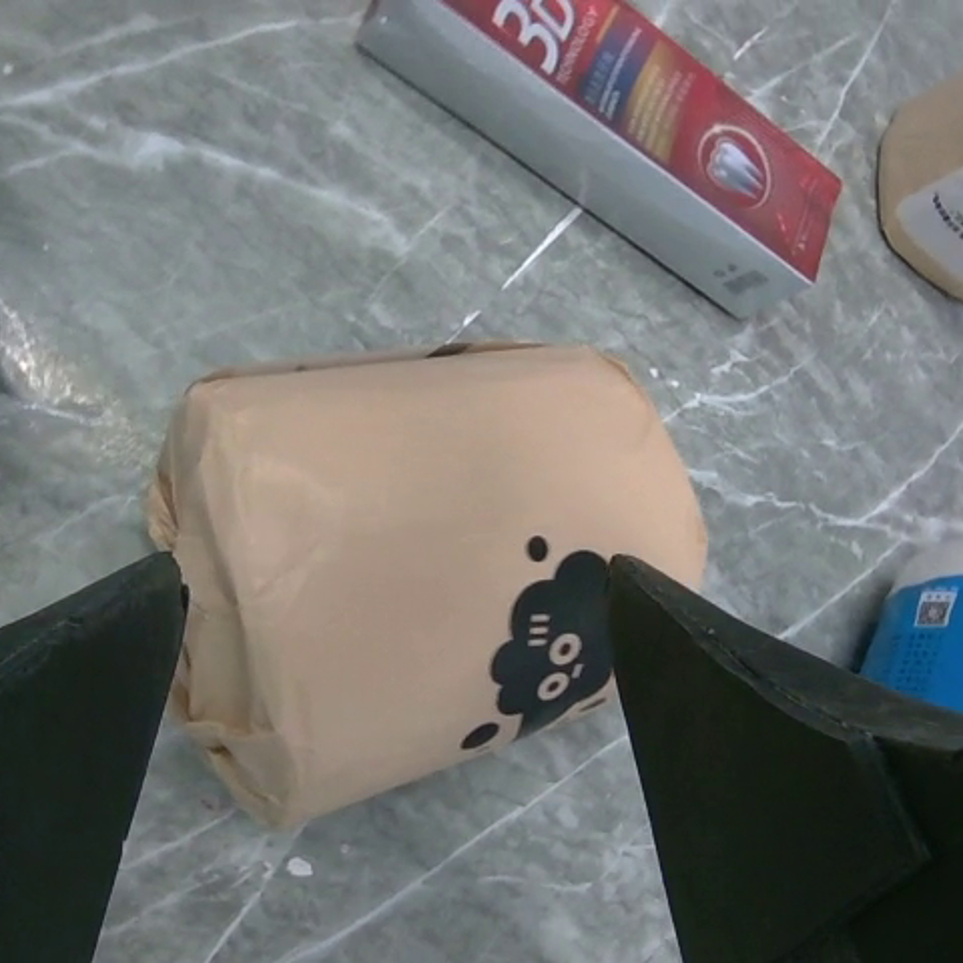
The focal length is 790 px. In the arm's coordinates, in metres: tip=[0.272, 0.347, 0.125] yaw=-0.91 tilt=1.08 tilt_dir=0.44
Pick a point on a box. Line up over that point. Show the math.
Box: at (604, 141)
Where the gripper would land: (368, 577)
Error right in the image ≈ 0.107 m
Error up in the image ≈ 0.159 m
Image right, in the arm's axes = (cos(yaw), sin(yaw)) = (cos(-0.91), sin(-0.91)) = (0.614, -0.790)
Image up, in the arm's axes = (-sin(yaw), cos(yaw)) = (0.790, 0.614)
Move = error right × image right + error up × image up = 0.107 × (0.614, -0.790) + 0.159 × (0.790, 0.614) = (0.191, 0.013) m
New position = tip + move = (0.272, 0.347) + (0.191, 0.013) = (0.463, 0.360) m
Length of the move = √(0.191² + 0.013²) = 0.191 m
Lined up to begin with (within 0.02 m)? 0.191 ≥ 0.02, so no
